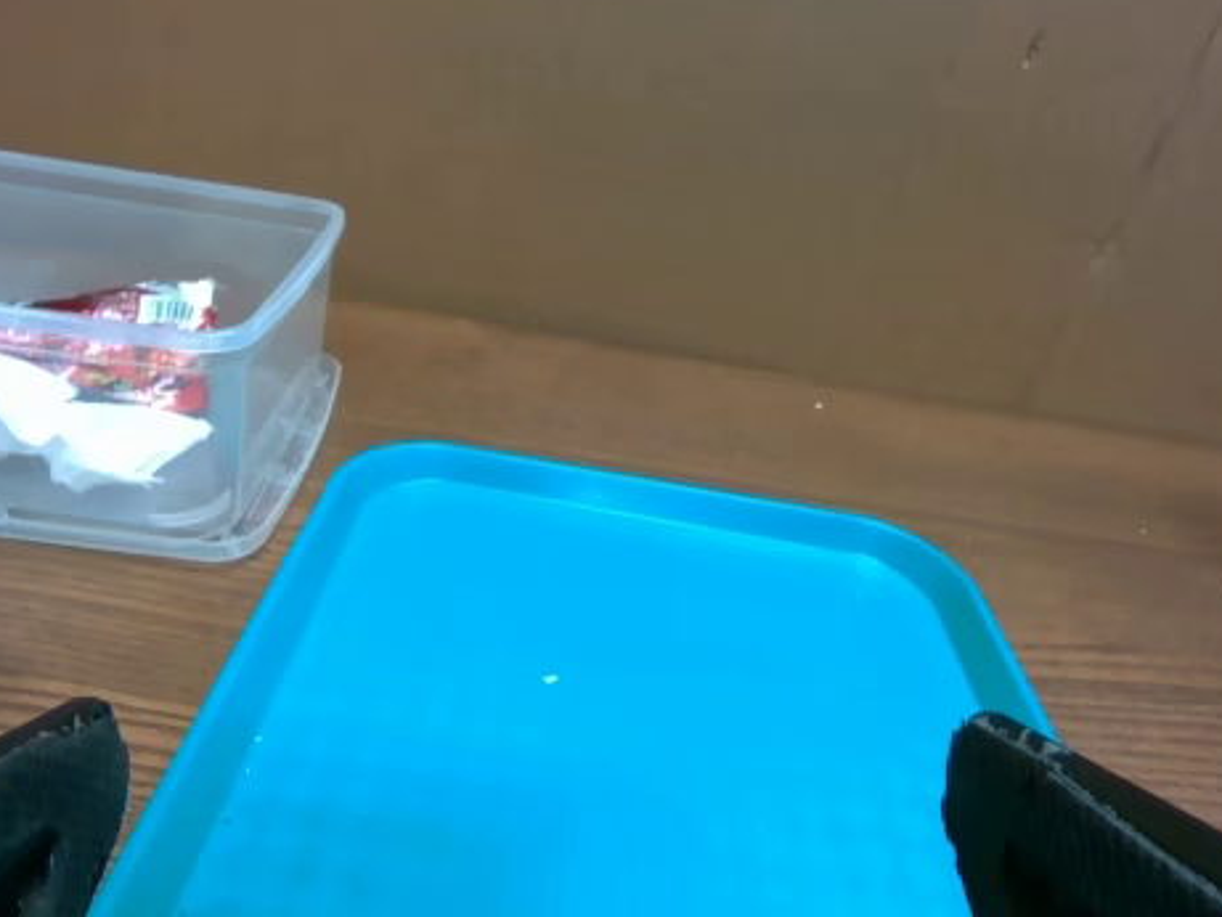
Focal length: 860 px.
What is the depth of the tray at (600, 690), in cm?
33.1
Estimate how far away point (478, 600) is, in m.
0.359
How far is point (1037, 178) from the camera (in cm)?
53.7
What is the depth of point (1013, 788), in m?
0.084
